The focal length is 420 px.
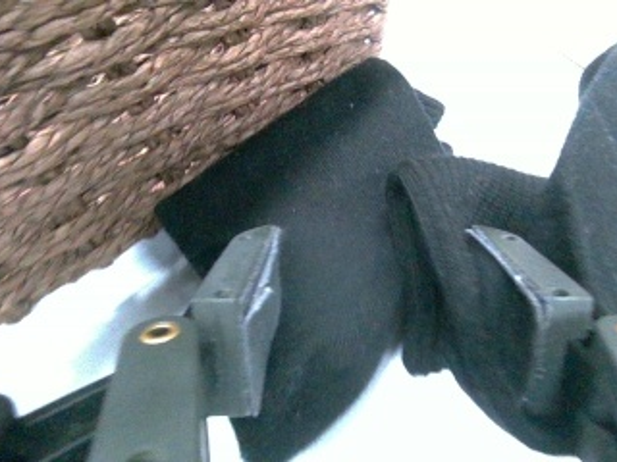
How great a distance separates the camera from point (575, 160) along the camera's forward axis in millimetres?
109

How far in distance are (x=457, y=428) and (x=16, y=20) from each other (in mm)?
128

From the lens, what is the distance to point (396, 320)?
0.309 feet

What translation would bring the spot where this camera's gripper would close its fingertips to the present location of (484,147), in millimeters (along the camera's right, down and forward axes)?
(48, -38, 40)

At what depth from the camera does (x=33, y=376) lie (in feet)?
0.373

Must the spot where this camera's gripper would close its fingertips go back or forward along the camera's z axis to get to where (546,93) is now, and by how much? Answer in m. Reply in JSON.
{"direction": "forward", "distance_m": 0.052}

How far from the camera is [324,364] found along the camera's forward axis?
8.6cm

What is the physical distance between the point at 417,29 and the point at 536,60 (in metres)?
0.053

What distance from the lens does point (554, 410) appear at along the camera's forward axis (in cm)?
6.8

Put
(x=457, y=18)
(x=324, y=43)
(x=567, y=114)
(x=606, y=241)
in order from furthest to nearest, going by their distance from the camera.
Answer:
1. (x=457, y=18)
2. (x=567, y=114)
3. (x=324, y=43)
4. (x=606, y=241)

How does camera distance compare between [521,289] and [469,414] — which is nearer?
[521,289]

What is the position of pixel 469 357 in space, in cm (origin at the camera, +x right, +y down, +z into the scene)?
(3.3, 2.6, 8.3)

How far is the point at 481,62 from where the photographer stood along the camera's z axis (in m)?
0.171

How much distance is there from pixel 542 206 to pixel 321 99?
2.54 inches

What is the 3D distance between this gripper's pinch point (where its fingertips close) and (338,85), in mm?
48

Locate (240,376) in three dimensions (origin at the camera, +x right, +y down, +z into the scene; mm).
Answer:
(-11, 24, 69)

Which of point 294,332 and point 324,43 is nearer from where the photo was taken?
point 294,332

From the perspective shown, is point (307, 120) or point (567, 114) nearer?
point (307, 120)

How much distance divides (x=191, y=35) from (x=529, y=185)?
0.089 m

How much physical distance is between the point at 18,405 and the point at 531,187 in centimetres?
14.3

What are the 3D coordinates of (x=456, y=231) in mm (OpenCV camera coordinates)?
(34, 0, 94)

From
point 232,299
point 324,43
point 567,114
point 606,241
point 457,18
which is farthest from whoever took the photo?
point 457,18

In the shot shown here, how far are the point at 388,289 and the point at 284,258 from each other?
0.98 inches

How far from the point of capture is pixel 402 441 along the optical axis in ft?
0.350

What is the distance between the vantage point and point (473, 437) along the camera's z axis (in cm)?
10.7

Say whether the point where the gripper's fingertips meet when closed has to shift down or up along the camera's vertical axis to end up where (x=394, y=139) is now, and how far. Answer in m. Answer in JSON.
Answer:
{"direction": "up", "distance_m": 0.031}

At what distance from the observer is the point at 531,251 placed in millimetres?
82
